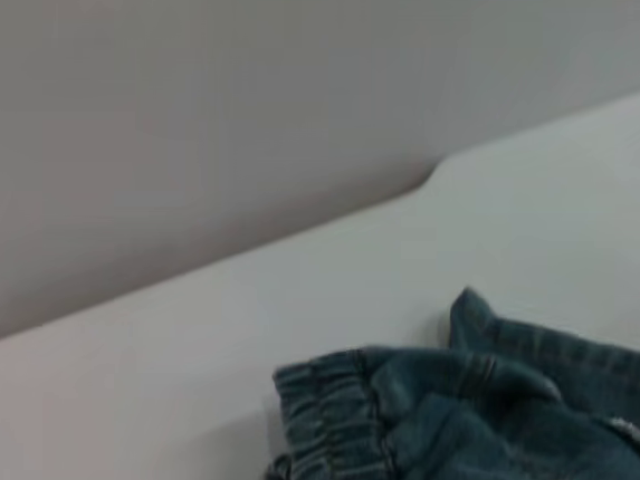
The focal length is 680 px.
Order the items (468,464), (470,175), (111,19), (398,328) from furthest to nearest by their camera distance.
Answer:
(470,175) > (398,328) > (111,19) > (468,464)

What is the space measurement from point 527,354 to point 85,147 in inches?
10.15

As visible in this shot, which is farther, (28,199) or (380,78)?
(380,78)

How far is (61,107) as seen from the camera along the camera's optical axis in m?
0.342

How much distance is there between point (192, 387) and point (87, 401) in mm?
54

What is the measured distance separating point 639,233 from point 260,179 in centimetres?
26.4

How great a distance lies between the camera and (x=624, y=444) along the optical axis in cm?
24.3

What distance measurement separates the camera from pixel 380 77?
444mm

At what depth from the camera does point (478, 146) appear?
0.551 metres

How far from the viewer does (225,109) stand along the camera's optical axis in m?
0.395

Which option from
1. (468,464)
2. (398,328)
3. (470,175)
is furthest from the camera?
(470,175)

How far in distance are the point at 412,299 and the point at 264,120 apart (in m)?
0.143

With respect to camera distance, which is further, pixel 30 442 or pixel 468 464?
pixel 30 442

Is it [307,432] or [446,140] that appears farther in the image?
[446,140]

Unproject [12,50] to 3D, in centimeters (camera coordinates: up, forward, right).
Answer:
(8.6, 31.3, -13.9)

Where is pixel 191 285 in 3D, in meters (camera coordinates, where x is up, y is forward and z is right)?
(-0.028, 0.426, -0.080)

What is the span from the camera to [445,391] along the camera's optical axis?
0.280 metres

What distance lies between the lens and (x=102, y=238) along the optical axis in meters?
0.408

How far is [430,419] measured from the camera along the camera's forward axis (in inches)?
9.90

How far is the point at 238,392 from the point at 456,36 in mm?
273

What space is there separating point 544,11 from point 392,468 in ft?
1.224

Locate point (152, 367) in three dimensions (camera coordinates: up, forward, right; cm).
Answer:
(-7.1, 37.6, -9.2)

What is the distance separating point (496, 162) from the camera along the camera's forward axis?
53.6 centimetres
